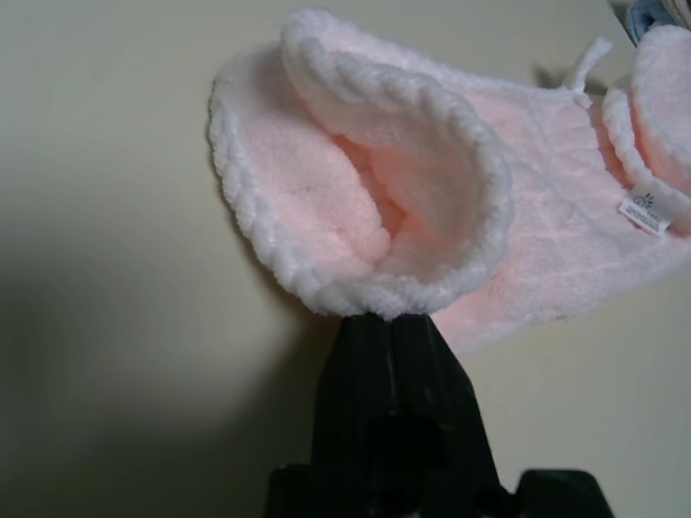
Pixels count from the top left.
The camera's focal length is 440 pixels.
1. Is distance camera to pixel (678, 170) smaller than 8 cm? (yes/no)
no
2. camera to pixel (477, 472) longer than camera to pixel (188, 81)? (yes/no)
no
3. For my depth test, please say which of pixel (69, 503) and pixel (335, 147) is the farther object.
pixel (335, 147)
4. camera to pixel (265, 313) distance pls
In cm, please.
12.7 cm
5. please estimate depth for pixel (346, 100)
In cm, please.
11.4 cm
